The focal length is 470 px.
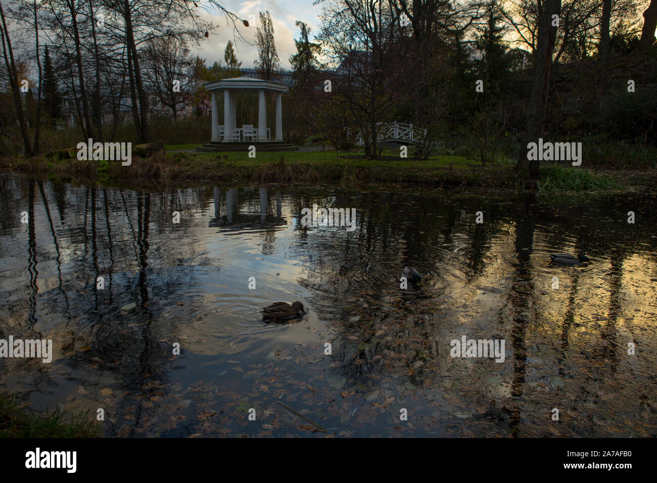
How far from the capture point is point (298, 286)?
6.12 meters

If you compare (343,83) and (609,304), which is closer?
(609,304)

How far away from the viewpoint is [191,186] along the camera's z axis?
1706 cm

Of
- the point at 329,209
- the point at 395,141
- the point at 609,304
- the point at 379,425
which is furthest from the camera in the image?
the point at 395,141

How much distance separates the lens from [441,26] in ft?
85.2

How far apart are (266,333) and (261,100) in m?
23.2

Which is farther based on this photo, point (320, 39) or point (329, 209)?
point (320, 39)

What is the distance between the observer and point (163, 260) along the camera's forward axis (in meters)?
7.30

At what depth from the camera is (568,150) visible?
22.5m

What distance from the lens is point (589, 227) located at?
1009 centimetres

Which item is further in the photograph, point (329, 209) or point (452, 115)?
point (452, 115)

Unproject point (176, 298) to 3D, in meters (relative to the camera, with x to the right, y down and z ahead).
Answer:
(-1.85, 0.70, 5.67)

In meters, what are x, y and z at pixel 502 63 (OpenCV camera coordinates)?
(10.66, -10.94, 28.59)

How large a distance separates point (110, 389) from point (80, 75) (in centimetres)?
2188

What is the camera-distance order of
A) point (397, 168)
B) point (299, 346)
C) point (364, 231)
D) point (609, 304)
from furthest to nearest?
point (397, 168) → point (364, 231) → point (609, 304) → point (299, 346)

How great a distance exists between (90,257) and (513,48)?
29530 millimetres

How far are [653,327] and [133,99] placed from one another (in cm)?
2226

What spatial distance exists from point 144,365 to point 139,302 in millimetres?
1602

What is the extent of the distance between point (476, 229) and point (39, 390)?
8.22 m

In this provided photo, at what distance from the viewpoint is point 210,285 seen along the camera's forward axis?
611 cm

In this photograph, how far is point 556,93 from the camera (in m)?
27.1

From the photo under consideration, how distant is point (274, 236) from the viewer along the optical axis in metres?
9.05

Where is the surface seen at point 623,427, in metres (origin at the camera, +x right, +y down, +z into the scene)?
(2.07, 1.31, 3.28)
